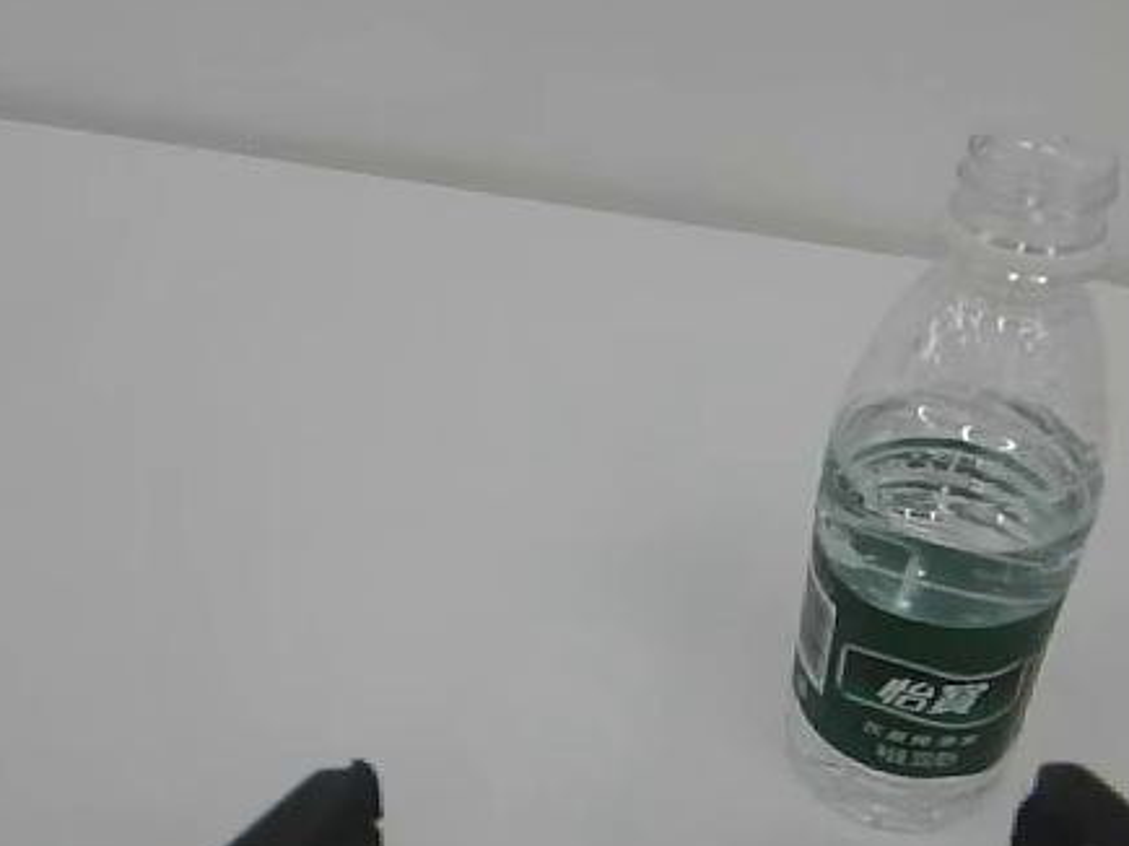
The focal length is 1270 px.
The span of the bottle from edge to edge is 58 millimeters.
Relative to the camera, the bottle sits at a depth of 274 millimeters.
